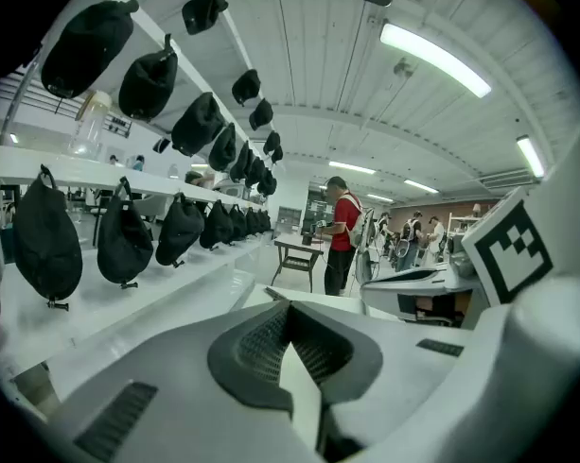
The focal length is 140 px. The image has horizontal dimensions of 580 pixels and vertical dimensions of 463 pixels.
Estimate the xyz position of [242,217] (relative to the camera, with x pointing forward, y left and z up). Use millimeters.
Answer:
(890, 303, 88)

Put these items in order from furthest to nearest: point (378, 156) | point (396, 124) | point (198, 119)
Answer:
point (378, 156)
point (396, 124)
point (198, 119)

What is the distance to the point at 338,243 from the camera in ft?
4.855

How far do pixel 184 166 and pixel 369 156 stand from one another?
4.637m

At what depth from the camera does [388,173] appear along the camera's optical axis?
12.414 feet

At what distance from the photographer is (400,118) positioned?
162.6cm

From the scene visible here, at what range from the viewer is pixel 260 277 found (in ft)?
7.077

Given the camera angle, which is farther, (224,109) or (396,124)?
(396,124)

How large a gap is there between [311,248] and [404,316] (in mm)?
1605

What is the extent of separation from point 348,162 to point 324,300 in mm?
4455

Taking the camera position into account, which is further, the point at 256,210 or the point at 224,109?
the point at 256,210

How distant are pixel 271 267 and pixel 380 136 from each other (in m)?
3.393

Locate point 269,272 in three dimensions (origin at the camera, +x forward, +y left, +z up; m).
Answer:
(2.388, 0.357, -0.708)

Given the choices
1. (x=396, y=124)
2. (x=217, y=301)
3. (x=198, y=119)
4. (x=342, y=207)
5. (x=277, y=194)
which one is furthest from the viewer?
(x=277, y=194)

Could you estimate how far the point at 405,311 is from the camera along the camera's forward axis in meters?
0.104

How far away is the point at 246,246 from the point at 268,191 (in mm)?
616

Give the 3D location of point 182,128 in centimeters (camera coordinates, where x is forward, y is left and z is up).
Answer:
(35.0, 36.2, 35.0)

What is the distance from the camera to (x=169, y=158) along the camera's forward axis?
269.3 centimetres

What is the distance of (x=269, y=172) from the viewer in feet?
4.374

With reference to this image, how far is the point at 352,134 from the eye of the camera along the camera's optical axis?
2.524 meters

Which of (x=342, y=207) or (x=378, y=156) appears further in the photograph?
(x=378, y=156)

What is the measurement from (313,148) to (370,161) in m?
1.614

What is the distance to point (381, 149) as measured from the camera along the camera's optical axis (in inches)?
107.54
